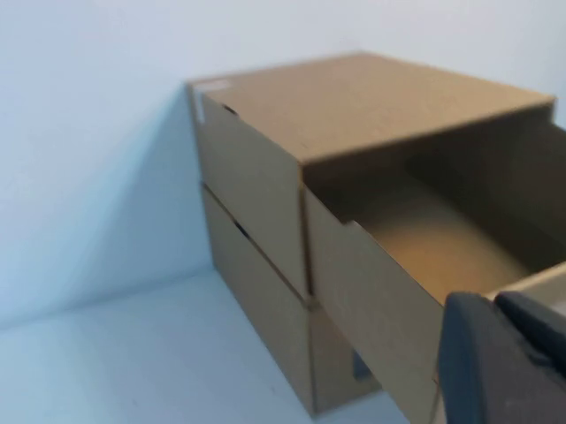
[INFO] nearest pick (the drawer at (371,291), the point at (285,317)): the drawer at (371,291)
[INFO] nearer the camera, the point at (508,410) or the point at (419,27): the point at (508,410)
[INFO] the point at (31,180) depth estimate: 65.0cm
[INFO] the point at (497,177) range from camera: 55.9cm
